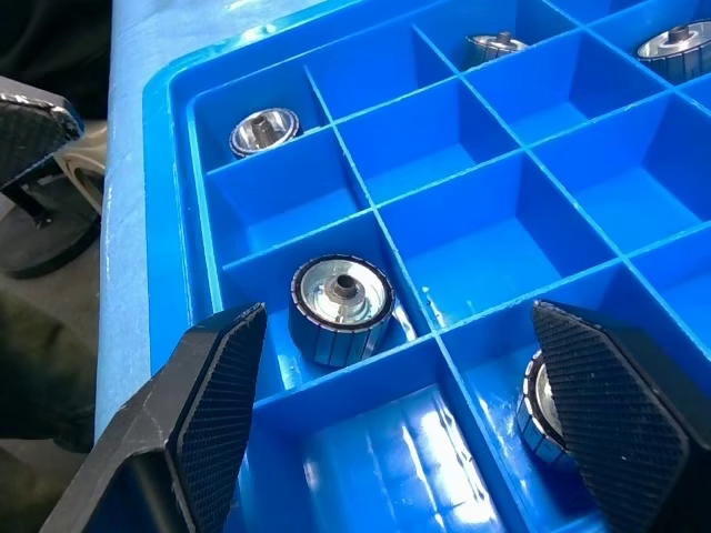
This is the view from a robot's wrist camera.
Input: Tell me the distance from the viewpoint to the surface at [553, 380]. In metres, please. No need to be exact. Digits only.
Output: 0.10
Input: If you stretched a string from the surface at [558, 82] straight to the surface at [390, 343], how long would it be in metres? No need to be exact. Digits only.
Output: 0.14
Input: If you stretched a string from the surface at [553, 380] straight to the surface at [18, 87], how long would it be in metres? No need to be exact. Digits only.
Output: 0.12
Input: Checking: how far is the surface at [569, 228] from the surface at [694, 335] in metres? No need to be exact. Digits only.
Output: 0.05
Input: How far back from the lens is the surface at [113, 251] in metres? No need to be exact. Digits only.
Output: 0.22
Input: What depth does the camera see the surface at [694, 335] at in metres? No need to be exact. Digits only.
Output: 0.10
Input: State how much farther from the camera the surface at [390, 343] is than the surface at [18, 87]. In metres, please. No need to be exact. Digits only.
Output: 0.07
